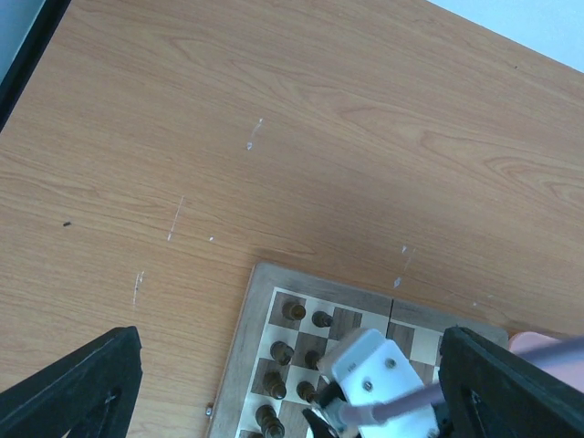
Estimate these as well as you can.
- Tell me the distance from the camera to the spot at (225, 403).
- 30.8cm.
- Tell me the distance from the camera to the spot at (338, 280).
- 37.7cm.
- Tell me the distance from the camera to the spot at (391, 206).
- 40.7cm.
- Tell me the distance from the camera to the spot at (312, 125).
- 40.3cm.
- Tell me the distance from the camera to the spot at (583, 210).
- 47.0cm.
